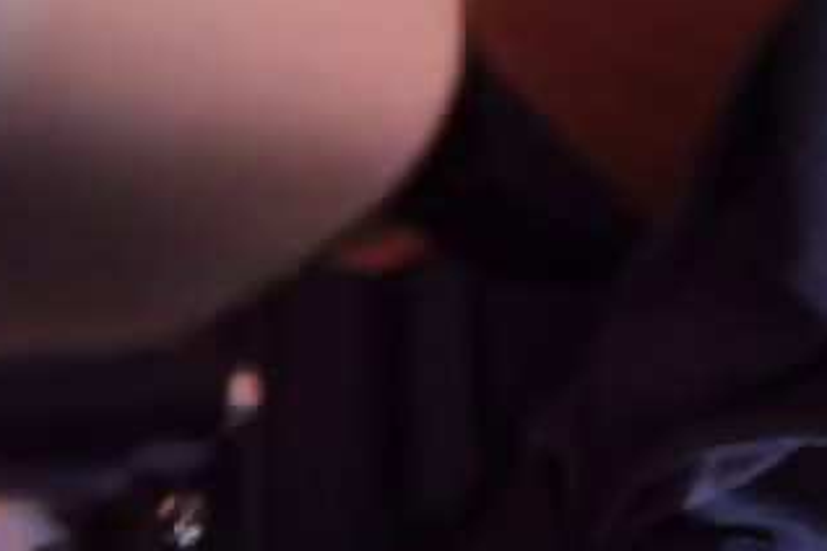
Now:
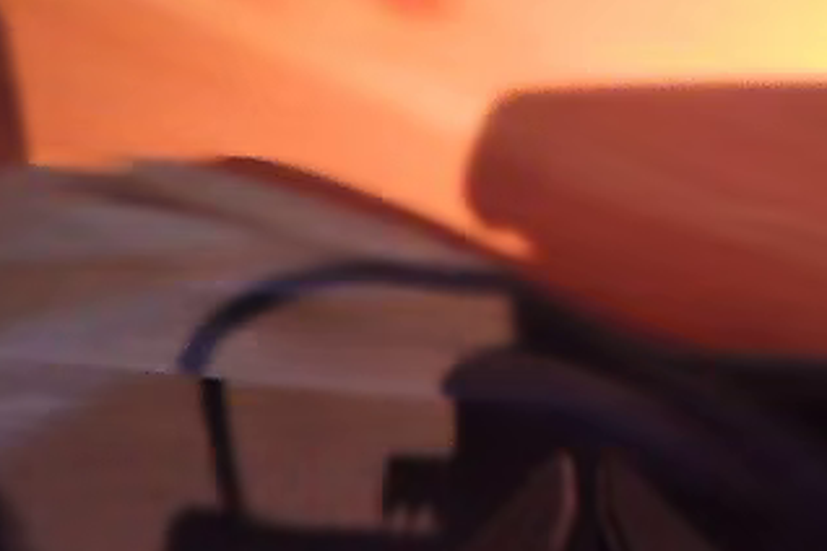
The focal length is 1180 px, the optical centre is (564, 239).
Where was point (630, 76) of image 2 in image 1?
out of view
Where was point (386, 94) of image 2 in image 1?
out of view
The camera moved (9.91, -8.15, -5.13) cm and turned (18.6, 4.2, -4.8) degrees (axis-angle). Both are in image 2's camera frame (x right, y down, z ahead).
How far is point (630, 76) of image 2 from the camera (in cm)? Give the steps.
In image 1: out of view, so can't triangulate
Depth: about 21.6 cm
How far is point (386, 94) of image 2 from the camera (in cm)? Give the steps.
In image 1: out of view, so can't triangulate
Depth: about 23.0 cm
